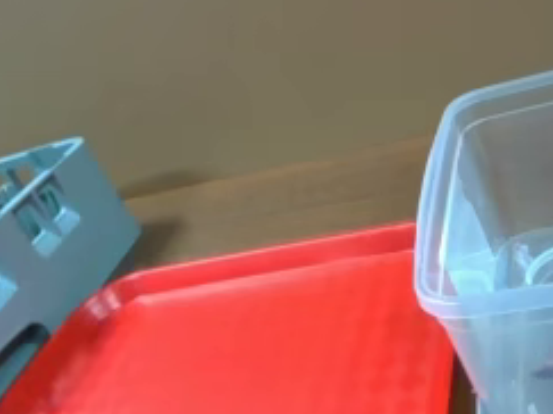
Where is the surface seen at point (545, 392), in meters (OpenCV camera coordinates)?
(0.102, 0.070, 0.275)

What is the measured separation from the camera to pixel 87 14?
675 mm

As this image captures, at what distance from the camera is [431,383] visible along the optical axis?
0.363 m

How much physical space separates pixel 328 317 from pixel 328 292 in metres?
0.027

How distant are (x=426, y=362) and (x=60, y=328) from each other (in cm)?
28.1

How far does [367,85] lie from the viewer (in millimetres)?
621

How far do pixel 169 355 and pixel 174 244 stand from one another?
0.550 ft

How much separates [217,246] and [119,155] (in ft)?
0.674

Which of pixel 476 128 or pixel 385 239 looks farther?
pixel 385 239

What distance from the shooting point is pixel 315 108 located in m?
0.650

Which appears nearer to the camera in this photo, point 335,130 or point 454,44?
point 454,44

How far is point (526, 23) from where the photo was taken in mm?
549

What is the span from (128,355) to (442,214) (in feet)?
0.881

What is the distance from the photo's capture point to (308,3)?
600mm

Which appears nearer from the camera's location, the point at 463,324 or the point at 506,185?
the point at 463,324

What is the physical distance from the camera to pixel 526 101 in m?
0.374

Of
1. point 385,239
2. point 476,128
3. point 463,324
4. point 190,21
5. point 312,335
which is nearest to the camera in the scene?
point 463,324

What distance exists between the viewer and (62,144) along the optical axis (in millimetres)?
637

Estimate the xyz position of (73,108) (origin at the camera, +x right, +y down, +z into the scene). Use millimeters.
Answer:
(-196, -98, 739)

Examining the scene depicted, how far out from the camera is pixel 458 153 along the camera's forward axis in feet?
1.167

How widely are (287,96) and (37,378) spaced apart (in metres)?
0.305

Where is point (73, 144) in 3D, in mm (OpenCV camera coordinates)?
(-166, -53, 628)

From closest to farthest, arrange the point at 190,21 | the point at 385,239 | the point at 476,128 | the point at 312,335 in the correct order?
the point at 476,128 < the point at 312,335 < the point at 385,239 < the point at 190,21
